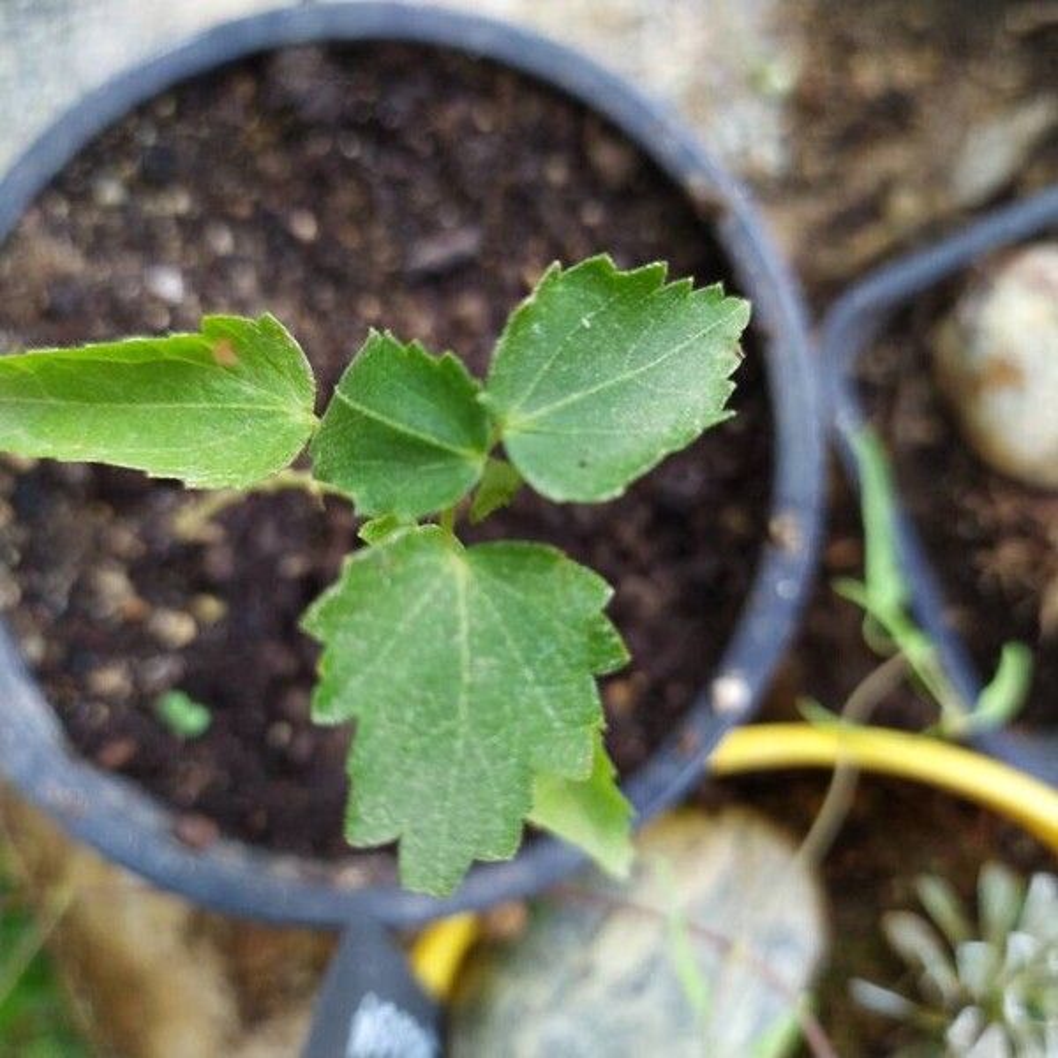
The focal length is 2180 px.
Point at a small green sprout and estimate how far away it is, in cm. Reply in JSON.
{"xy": [901, 623], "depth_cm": 45.8}
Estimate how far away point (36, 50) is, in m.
0.50
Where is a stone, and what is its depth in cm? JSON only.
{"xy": [655, 951], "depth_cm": 45.5}
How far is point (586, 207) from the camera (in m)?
0.43
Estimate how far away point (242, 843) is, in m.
0.42
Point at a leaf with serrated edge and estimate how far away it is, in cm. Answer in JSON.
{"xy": [459, 692], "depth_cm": 32.5}
